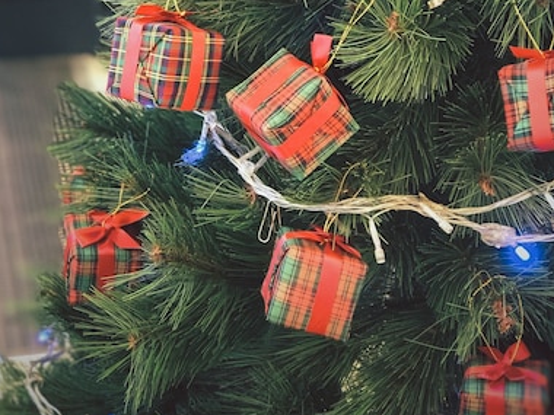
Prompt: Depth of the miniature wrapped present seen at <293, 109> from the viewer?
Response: 70.6 cm.

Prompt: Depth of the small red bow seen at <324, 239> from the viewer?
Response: 73.4 cm.

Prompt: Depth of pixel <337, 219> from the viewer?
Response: 74.7 cm.

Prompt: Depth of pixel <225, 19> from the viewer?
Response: 77.5 cm.

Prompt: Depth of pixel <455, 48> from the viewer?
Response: 73.3 cm.

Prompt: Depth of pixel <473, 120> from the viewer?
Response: 75.8 cm.

